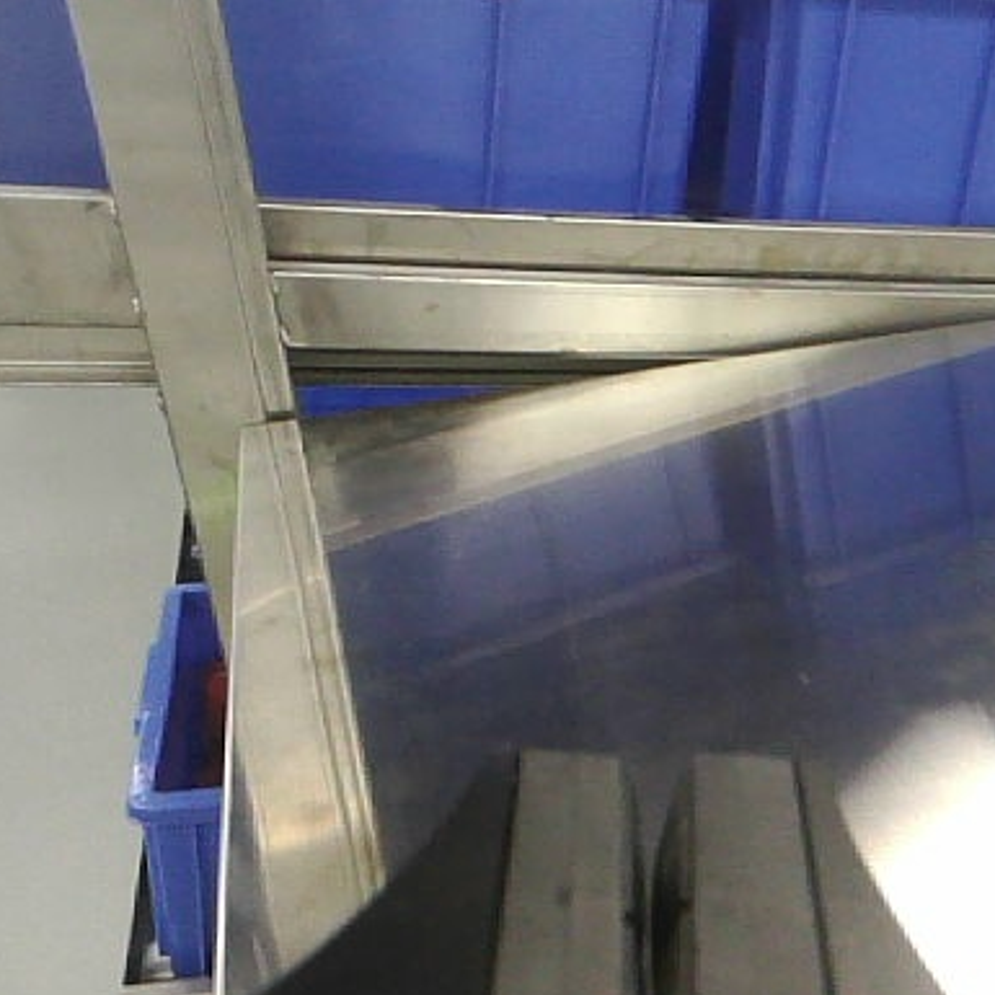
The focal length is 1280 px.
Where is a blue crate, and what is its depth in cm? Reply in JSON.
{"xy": [177, 812], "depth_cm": 79.0}
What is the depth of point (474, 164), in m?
0.760
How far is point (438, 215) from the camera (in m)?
0.685
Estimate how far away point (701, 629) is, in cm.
43.7
